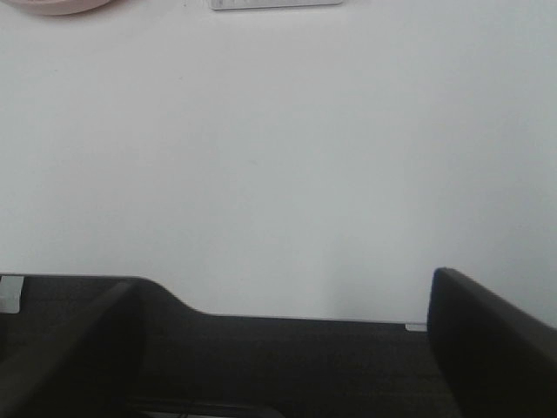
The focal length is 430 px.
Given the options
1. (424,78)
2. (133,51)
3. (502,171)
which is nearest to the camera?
(502,171)

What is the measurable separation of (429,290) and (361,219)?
2.55 inches

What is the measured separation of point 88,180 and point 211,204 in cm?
10.1

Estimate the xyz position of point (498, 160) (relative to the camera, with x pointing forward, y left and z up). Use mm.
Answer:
(312, -156, 23)

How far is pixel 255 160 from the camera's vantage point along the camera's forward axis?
0.333m

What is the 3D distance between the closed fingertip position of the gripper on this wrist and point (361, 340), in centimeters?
18.9

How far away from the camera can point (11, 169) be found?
13.92 inches

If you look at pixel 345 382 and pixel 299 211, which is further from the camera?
pixel 299 211

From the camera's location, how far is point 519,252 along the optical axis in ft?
0.960

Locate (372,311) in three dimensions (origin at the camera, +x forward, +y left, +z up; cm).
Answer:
(29.2, -6.3, -7.9)

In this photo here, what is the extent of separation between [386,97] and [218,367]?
23.1 cm

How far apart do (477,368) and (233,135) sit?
27.1 centimetres

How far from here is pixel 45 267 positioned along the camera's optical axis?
0.325 meters

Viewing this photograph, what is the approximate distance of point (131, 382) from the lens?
11.2 cm

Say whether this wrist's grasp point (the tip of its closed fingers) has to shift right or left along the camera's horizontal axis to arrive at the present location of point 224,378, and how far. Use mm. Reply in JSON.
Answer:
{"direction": "left", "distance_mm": 37}

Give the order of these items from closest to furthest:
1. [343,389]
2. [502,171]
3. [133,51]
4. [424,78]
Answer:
[343,389], [502,171], [424,78], [133,51]

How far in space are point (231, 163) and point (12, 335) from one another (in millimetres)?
197

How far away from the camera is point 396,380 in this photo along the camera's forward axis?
0.915ft

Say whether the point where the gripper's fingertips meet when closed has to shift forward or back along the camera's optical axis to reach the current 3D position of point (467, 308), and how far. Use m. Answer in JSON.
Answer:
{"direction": "back", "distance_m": 0.022}

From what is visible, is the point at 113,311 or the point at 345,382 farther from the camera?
the point at 345,382

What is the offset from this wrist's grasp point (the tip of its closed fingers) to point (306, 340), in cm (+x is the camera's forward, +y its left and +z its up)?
(17.2, -1.8, -6.7)

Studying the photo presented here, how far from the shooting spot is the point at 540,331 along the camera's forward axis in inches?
3.36

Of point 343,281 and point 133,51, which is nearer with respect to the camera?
point 343,281

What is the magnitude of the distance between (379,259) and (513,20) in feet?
0.714

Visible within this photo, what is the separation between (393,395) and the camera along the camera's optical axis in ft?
0.908

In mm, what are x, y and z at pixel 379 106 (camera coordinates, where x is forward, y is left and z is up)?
(335, -77, 67)

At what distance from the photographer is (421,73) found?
13.35 inches
